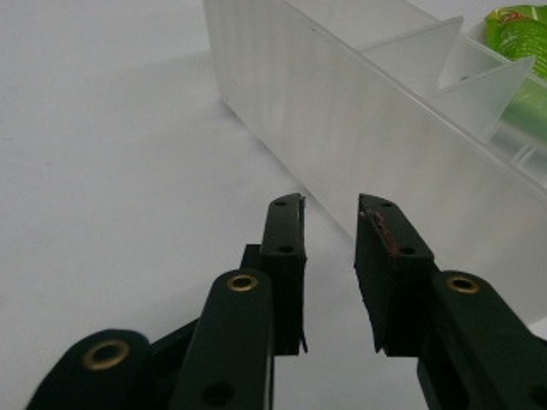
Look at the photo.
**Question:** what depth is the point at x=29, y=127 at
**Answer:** About 22.3cm.

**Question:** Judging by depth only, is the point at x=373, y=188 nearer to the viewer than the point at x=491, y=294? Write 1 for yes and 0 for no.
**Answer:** 0

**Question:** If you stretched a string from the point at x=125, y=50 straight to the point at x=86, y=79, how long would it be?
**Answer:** It comes to 4.3cm.

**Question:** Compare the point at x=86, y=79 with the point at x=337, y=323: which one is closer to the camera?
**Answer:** The point at x=337, y=323 is closer to the camera.

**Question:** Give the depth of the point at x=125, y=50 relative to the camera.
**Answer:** About 28.1cm from the camera.

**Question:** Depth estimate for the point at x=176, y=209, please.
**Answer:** Its depth is about 19.2cm.

